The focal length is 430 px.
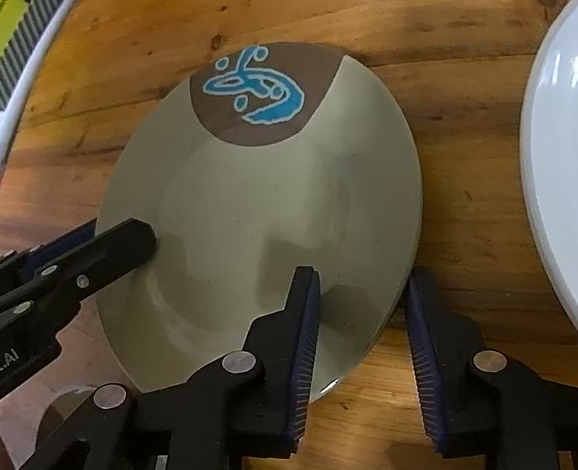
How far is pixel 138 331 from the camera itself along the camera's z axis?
0.164 meters

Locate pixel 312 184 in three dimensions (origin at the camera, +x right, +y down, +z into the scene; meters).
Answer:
(0.008, -0.017, 0.147)

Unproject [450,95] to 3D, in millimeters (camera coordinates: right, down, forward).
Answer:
(59, -51, 143)

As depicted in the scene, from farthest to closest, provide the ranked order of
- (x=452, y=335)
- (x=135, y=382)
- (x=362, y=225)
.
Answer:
(x=135, y=382), (x=362, y=225), (x=452, y=335)

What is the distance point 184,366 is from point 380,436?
73 mm

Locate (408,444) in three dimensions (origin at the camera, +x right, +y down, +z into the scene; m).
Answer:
(0.036, 0.070, 0.124)

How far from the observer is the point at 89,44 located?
12.48 inches

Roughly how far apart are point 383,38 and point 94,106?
0.698 ft

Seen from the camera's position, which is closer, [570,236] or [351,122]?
[570,236]

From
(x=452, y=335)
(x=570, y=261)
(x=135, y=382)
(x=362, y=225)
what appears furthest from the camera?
(x=135, y=382)

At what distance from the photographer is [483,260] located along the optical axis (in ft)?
0.412

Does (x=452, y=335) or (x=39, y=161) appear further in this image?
(x=39, y=161)

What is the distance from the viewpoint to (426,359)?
8.7 centimetres

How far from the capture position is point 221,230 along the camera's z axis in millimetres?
164

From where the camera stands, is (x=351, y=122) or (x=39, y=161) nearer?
(x=351, y=122)

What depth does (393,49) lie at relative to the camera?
0.527ft

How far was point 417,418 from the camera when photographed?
0.409ft

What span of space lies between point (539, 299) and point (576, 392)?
53mm

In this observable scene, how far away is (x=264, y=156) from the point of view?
0.161 m

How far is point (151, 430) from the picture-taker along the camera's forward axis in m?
0.072

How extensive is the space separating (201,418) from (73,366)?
19.5 centimetres

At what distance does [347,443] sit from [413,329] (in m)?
0.058

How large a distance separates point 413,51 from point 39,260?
190 mm
